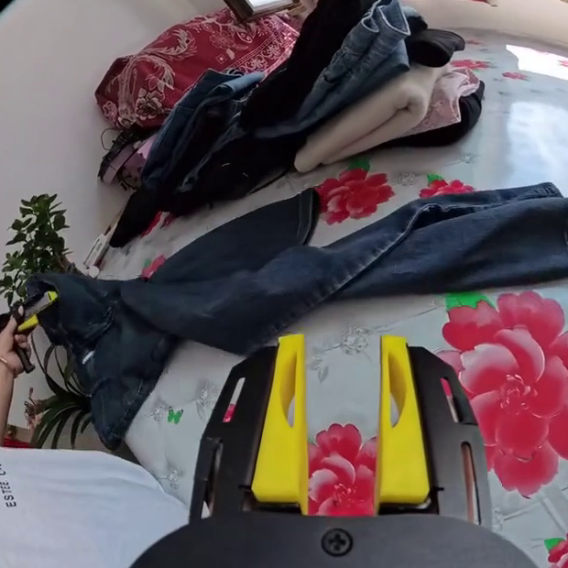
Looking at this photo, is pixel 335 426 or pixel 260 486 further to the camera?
pixel 335 426

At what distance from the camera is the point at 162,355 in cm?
42.1

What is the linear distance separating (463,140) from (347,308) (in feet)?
1.243

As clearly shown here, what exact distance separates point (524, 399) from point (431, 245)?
189 millimetres

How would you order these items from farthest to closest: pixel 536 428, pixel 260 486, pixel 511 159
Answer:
pixel 511 159 > pixel 536 428 > pixel 260 486

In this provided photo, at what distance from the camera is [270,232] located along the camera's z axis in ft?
1.446

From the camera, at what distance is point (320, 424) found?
0.786 ft

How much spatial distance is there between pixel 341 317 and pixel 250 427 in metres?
0.238

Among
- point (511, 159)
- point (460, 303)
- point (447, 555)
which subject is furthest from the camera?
point (511, 159)

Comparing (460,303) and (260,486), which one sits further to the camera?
(460,303)

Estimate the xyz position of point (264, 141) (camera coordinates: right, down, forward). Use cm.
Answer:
(-4.6, -28.4, 48.8)

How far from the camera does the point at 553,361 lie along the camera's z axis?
146 millimetres

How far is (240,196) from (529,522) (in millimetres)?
704

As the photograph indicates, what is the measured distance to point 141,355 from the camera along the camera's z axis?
423mm

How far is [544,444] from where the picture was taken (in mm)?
114

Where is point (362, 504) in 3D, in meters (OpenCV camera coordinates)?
(0.068, 0.203, 0.173)

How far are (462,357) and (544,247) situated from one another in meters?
0.168

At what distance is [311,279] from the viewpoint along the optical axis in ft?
0.988

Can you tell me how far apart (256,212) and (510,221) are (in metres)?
0.409

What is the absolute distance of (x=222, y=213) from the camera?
598 mm

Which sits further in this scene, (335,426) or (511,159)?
(511,159)

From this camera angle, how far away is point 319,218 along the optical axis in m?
0.412

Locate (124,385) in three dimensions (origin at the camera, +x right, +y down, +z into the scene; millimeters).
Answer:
(-320, 175, 431)
